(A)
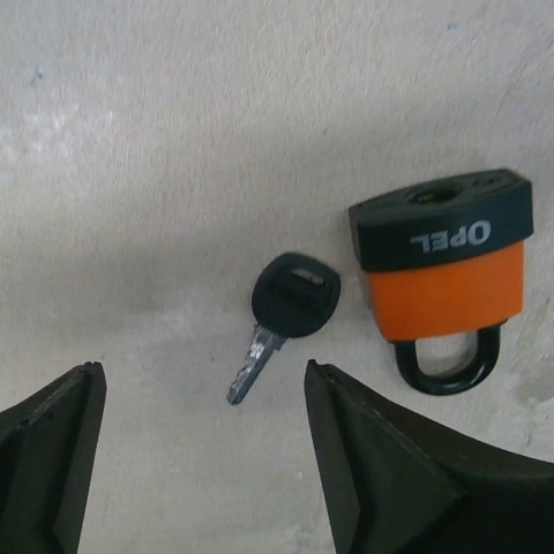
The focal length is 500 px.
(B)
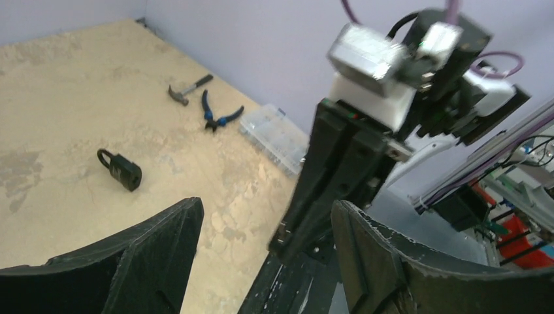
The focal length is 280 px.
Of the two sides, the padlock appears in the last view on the left.
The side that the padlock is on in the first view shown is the right.
